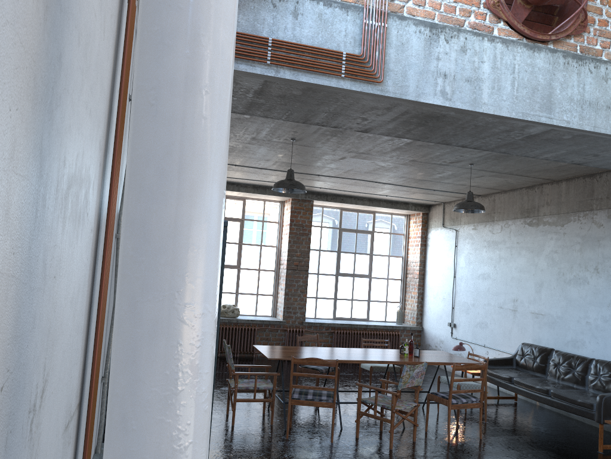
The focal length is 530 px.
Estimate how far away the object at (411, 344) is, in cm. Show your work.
Edge pixels: (411, 332), (410, 357)
True size ~ 36.9 cm
Apparent size = sqrt((411 - 410)**2 + (357 - 332)**2) = 25 px
Distance = focal length * true size / apparent size = 530 * 36.9 / 25 = 782.3 cm
